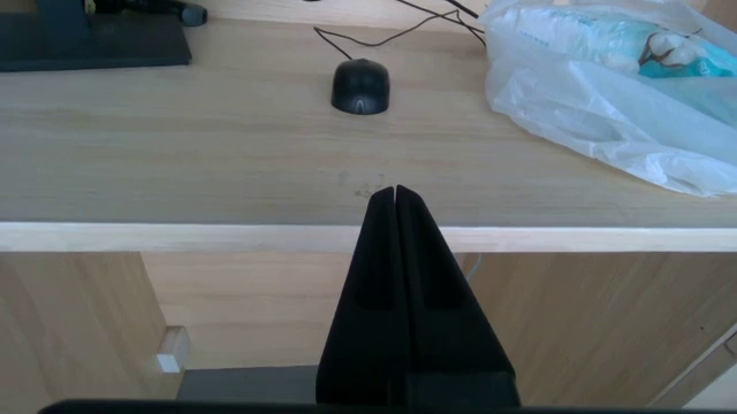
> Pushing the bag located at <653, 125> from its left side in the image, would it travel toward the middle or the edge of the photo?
the edge
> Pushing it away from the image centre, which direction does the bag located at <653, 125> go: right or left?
right
